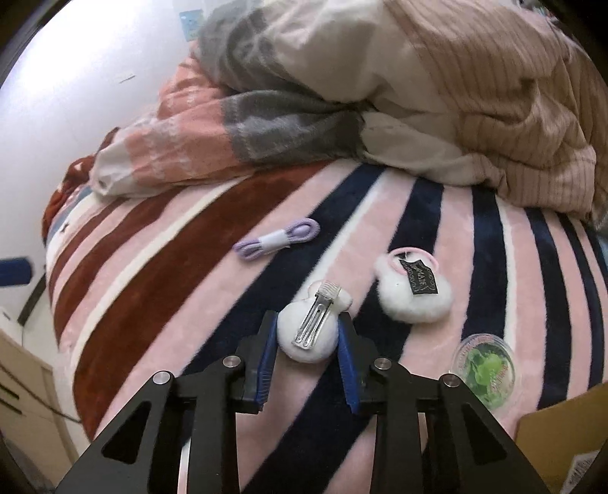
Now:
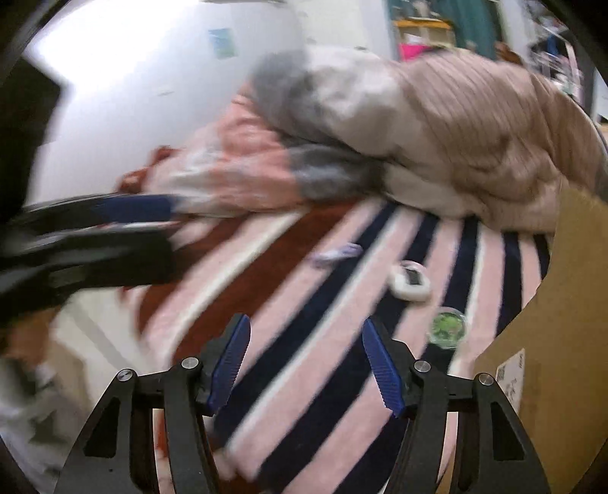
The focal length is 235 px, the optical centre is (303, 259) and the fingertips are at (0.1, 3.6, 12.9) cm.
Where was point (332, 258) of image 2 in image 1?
[269, 245]
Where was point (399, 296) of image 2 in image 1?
[399, 316]
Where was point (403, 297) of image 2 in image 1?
[408, 318]
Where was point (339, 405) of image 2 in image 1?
out of view
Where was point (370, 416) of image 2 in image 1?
out of view
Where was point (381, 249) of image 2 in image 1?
[354, 227]
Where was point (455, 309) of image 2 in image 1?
[495, 335]
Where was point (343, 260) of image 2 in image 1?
[286, 247]
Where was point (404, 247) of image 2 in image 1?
[395, 225]
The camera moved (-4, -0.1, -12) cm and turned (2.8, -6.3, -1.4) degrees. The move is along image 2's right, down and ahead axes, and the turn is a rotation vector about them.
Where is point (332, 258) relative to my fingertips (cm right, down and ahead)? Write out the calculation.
Same point in image 1: (269, 245)
Lens distortion: small
Corrected for the turn = (269, 245) rotated by (-2.8, 6.3, 1.4) degrees = (295, 256)
Shift in x = 295 - 332 = -37 px
Pixels from centre = 295 - 303 = -8 px
Depth = (focal length * move right - pixels from centre * move ahead) / shift = (235 * (-4) - (-8) * (-12)) / (-37) = (-940 - 96) / (-37) = -1036 / (-37) = 28.0 cm
Right of the camera = (x - centre x) * depth / focal length = (332 - 303) * 28.0 / 235 = 3.5 cm
Down from the camera = (y - centre y) * depth / focal length = (258 - 259) * 28.0 / 235 = -0.1 cm
From the fingertips = (right, down, depth) - fingertips = (3.5, -0.1, 28.0) - (0.1, 3.6, 12.9) = (3.4, -3.7, 15.1) cm
Between the fingers? no
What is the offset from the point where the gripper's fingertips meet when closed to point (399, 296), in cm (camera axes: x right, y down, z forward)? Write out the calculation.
Same point in image 1: (399, 316)
Lens distortion: small
Corrected for the turn = (399, 316) rotated by (-2.8, 6.3, 1.4) degrees = (431, 335)
Shift in y = 335 - 296 = 39 px
Pixels from centre = 335 - 259 = 76 px
Depth = (focal length * move down - pixels from centre * move ahead) / shift = (235 * (-0.1) - 76 * (-12)) / 39 = (-23.5 - (-912)) / 39 = 888.5 / 39 = 22.8 cm
Right of the camera ≈ 10.0 cm
Down from the camera ≈ 3.9 cm
From the fingertips = (right, down, depth) - fingertips = (10.0, 3.9, 22.8) - (0.1, 3.6, 12.9) = (9.9, 0.3, 9.9) cm
Between the fingers? no
